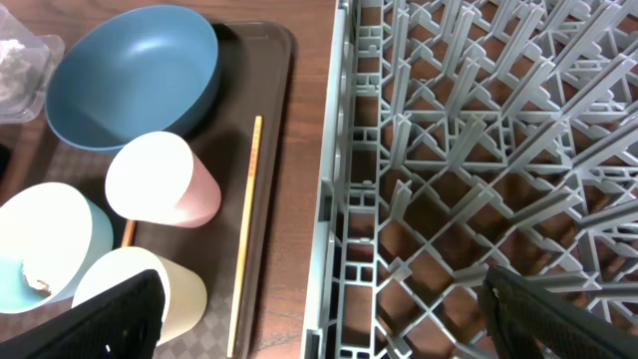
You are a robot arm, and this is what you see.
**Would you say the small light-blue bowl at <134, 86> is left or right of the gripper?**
Left

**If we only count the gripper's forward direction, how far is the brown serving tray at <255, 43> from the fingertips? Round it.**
About 0.37 meters

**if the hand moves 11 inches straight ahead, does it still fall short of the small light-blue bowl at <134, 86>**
Yes

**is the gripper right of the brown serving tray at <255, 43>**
Yes

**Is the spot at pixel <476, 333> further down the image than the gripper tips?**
Yes

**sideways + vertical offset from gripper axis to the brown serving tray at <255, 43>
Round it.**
Left: 0.08 meters, up: 0.06 meters

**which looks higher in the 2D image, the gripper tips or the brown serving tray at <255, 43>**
The brown serving tray at <255, 43>

